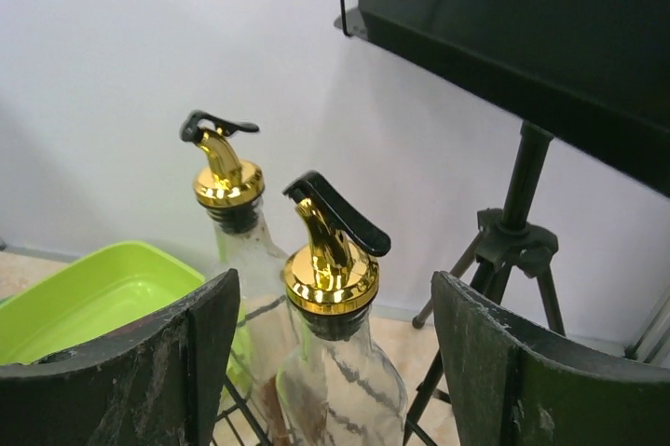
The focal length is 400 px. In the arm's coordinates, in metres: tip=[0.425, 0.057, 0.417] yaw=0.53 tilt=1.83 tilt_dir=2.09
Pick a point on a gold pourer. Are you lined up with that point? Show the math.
Gold pourer: pixel (330, 273)
Spot straight below the gripper: (335, 280)
Offset right in the picture ≈ -0.001 m
Offset up in the picture ≈ -0.009 m
Picture right, in the arm's axes = (cos(yaw), sin(yaw)) = (cos(0.53), sin(0.53)) = (0.863, 0.506)
Picture up, in the arm's axes = (-sin(yaw), cos(yaw)) = (-0.506, 0.863)
Move = offset right · picture right + offset up · picture up = -0.001 · (0.863, 0.506) + (-0.009) · (-0.506, 0.863) = (0.004, -0.008) m
Target = tip + move = (0.425, 0.057) + (0.004, -0.008) = (0.429, 0.049) m
Length of the move = √(0.004² + (-0.008)²) = 0.009 m
Lined up (within 0.02 m)? 0.009 < 0.02, so yes
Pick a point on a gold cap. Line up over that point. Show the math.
Gold cap: pixel (228, 185)
Spot straight below the gripper: (335, 280)
Offset right in the picture ≈ -0.053 m
Offset up in the picture ≈ 0.064 m
Picture right, in the arm's axes = (cos(yaw), sin(yaw)) = (cos(0.53), sin(0.53)) = (0.863, 0.506)
Picture up, in the arm's axes = (-sin(yaw), cos(yaw)) = (-0.506, 0.863)
Move = offset right · picture right + offset up · picture up = -0.053 · (0.863, 0.506) + 0.064 · (-0.506, 0.863) = (-0.078, 0.028) m
Target = tip + move = (0.425, 0.057) + (-0.078, 0.028) = (0.347, 0.085) m
Length of the move = √((-0.078)² + 0.028²) = 0.083 m
Lined up already (within 0.02 m)? 0.083 ≥ 0.02, so no
